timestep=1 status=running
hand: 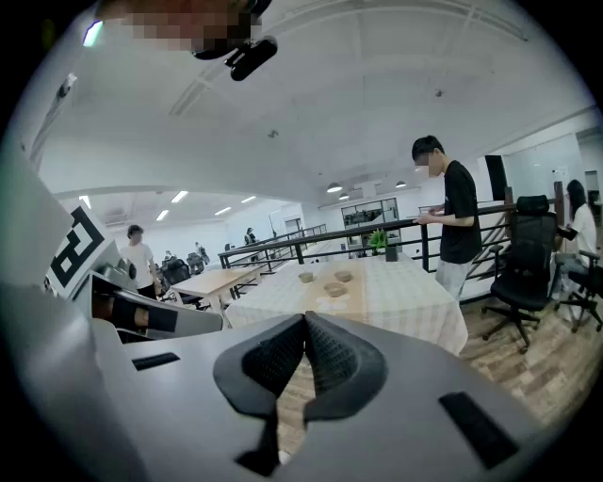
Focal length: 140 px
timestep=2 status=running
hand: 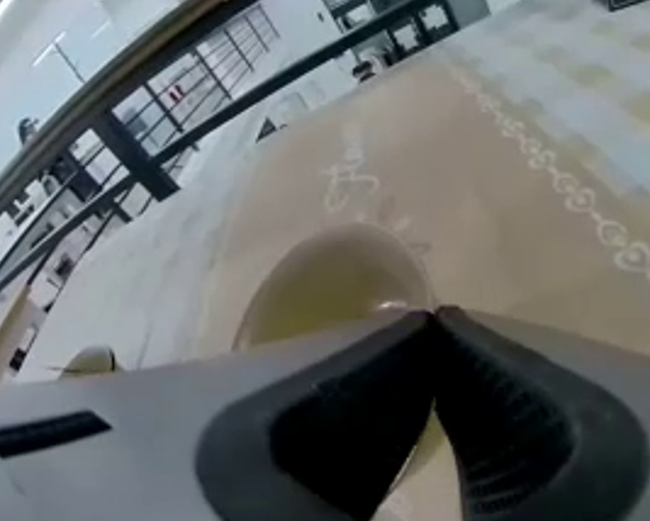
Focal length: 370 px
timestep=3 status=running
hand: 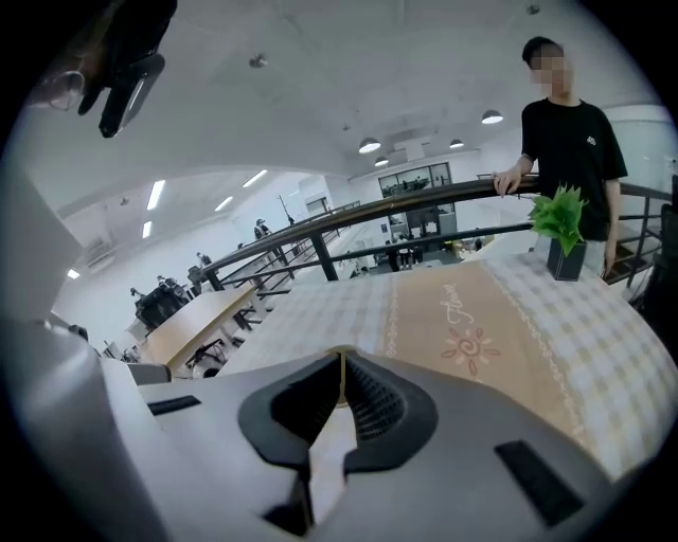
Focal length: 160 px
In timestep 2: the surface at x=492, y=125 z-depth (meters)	0.3
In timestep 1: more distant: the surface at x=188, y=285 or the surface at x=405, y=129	surface at x=405, y=129
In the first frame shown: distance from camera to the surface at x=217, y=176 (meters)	2.3
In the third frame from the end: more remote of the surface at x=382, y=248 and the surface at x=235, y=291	surface at x=235, y=291
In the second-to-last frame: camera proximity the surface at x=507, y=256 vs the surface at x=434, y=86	surface at x=507, y=256
